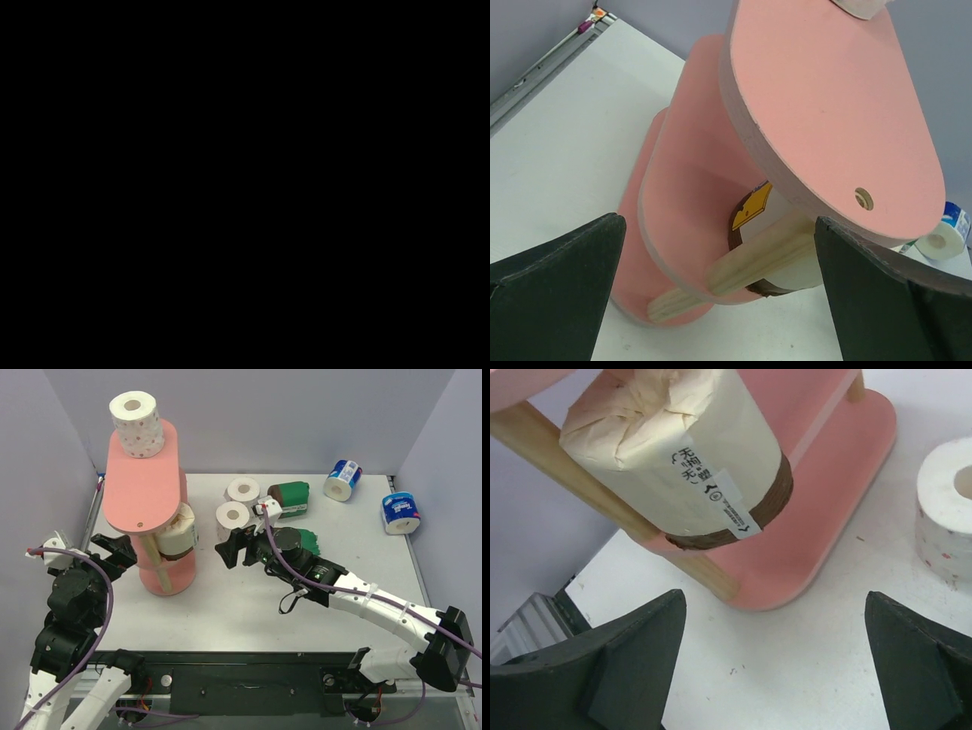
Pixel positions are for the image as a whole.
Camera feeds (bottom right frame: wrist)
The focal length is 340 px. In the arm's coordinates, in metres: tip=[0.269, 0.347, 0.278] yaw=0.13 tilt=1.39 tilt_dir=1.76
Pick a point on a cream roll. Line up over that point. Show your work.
Cream roll: pixel (679, 455)
Going straight down, the gripper lands at: (861, 686)
Gap right in the picture: about -0.048 m
Gap up in the picture: about 0.082 m
Picture right, in the arm's axes = (cos(yaw), sin(yaw)) = (cos(0.13), sin(0.13)) = (0.992, 0.130)
Picture up, in the arm's axes = (-sin(yaw), cos(yaw)) = (-0.130, 0.992)
Move = gap right * picture right + gap up * picture up = -0.048 * (0.992, 0.130) + 0.082 * (-0.130, 0.992) = (-0.058, 0.075) m
New position = tip + move = (0.269, 0.347) + (-0.058, 0.075) = (0.211, 0.422) m
Distance to move = sqrt((-0.058)^2 + 0.075^2) = 0.095 m
Lined up to begin with (within 0.02 m)? 0.095 >= 0.02, so no
